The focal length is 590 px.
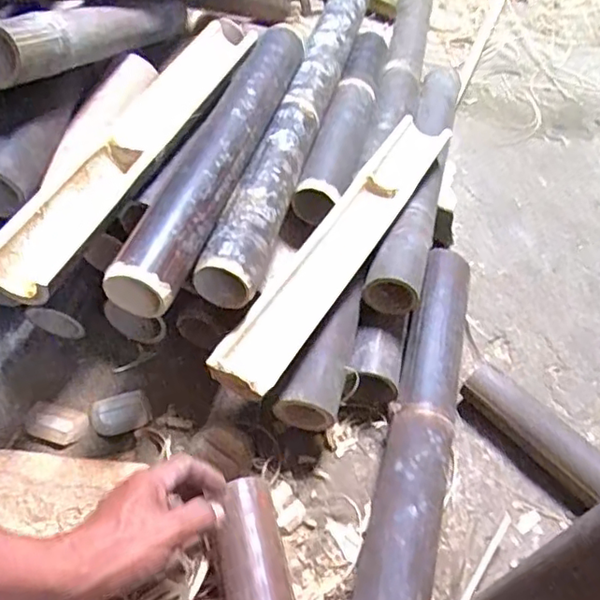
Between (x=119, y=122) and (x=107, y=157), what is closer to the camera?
(x=107, y=157)

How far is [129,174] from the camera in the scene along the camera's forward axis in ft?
1.960

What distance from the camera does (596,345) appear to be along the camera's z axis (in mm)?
760

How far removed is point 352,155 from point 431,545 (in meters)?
0.486

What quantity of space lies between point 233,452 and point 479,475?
26.5 centimetres

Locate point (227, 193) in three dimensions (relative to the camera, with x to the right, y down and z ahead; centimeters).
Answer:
(-7.4, -10.8, 60.0)

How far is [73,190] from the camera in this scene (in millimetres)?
579

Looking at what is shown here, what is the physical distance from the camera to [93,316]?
26.24 inches

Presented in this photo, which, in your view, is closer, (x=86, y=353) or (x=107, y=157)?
(x=107, y=157)

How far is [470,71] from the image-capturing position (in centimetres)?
119.5

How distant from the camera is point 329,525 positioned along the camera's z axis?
0.587 m

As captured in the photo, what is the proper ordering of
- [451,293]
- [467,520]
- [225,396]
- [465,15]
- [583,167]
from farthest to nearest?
[465,15]
[583,167]
[451,293]
[225,396]
[467,520]

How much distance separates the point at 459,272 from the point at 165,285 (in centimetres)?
41.4

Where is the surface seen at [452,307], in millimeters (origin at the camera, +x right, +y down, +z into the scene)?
(183, 10, 708)

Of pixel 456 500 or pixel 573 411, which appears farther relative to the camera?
pixel 573 411

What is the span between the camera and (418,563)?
507 millimetres

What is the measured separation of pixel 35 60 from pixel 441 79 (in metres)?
0.566

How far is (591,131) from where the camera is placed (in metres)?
1.078

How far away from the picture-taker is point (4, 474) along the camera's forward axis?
537 millimetres

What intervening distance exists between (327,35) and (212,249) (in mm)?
433

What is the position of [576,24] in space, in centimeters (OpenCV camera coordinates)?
(62.6, -62.4, 133.9)

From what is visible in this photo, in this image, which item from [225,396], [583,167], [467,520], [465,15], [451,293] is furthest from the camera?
[465,15]

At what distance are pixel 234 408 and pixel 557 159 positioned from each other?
73.4 centimetres
